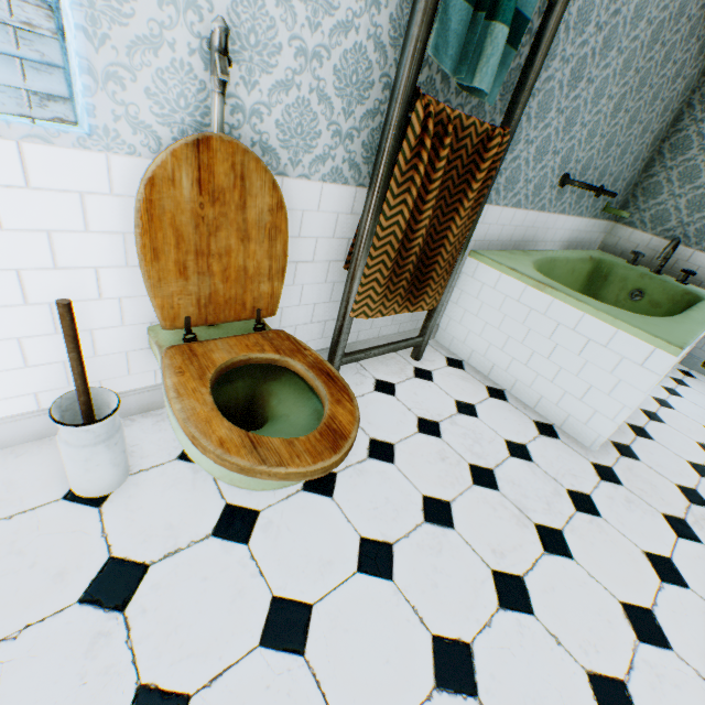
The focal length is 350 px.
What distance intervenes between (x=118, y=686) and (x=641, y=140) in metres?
5.47

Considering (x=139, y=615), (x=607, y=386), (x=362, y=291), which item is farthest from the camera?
(x=607, y=386)

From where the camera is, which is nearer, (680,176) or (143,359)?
(143,359)

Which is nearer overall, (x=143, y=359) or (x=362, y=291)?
(x=143, y=359)

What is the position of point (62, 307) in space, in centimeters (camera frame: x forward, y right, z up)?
(102, -84, 13)

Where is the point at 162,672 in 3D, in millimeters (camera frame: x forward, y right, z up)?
(1016, -547, -922)

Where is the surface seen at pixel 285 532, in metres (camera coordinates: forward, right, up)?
(1.43, -0.27, -0.73)

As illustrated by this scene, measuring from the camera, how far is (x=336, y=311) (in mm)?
2232

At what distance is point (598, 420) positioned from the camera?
2.32m

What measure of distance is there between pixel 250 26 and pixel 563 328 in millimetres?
2330

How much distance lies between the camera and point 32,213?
3.67ft

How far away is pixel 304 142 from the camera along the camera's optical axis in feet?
5.00

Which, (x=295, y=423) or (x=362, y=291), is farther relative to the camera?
(x=362, y=291)

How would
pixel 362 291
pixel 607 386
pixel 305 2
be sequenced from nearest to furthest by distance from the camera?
pixel 305 2 → pixel 362 291 → pixel 607 386

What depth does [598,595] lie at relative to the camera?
5.01 feet

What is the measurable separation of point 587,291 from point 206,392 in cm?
475

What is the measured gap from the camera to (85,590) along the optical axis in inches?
44.4

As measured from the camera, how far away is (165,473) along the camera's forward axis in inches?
60.1

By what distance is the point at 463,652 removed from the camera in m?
1.23

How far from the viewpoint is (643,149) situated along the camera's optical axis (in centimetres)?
379

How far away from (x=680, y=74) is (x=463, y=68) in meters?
3.54

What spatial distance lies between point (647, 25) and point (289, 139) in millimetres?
3069

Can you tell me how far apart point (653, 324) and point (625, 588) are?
62.0 inches
